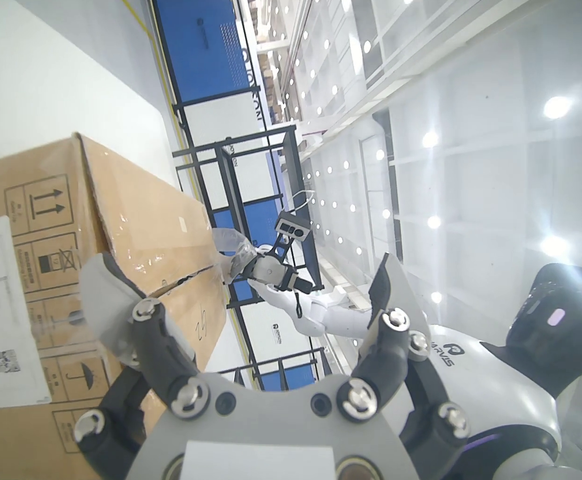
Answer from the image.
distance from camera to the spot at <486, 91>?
353.9 centimetres
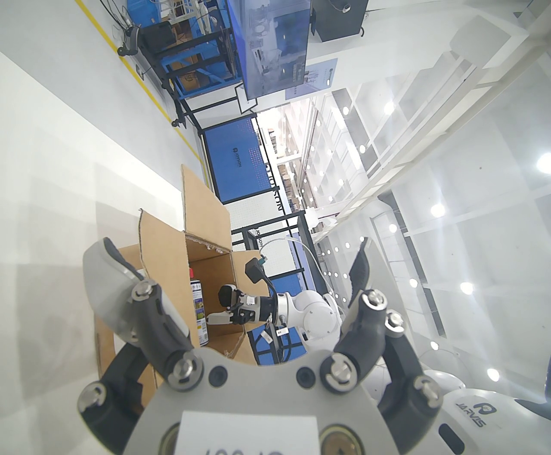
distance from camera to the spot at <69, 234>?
29.1 centimetres
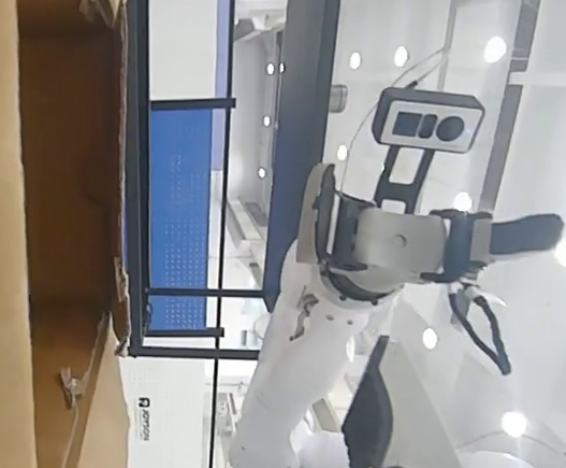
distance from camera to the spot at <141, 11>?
116.2 centimetres
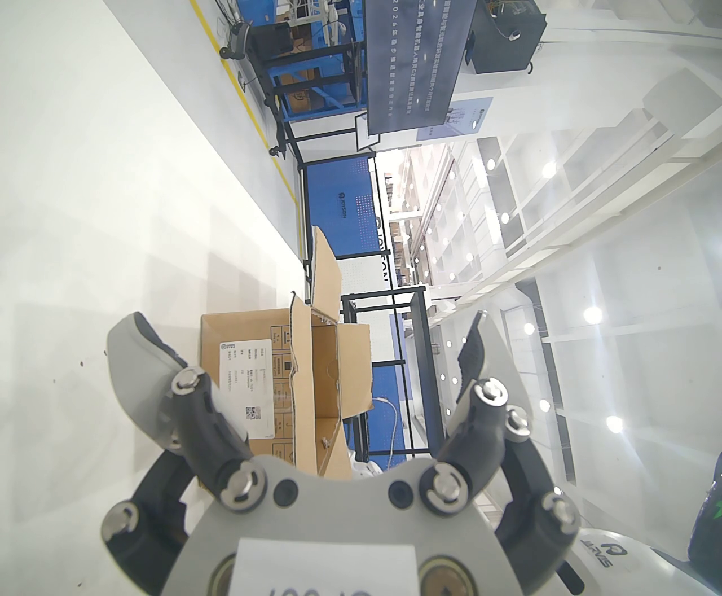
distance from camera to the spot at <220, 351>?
37.0 centimetres
